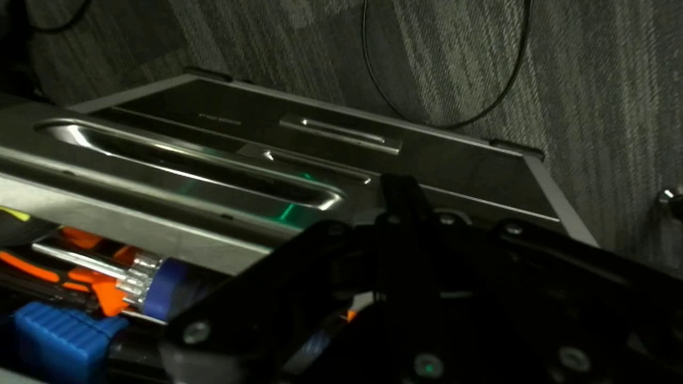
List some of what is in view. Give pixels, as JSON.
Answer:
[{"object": "blue block", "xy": [61, 336]}, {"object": "bar handle", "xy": [213, 166]}]

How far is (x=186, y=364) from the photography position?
0.254ft
